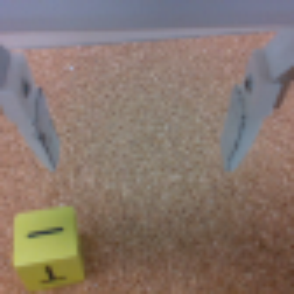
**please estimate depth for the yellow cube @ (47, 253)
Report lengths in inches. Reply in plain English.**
Depth: 8.0 inches.

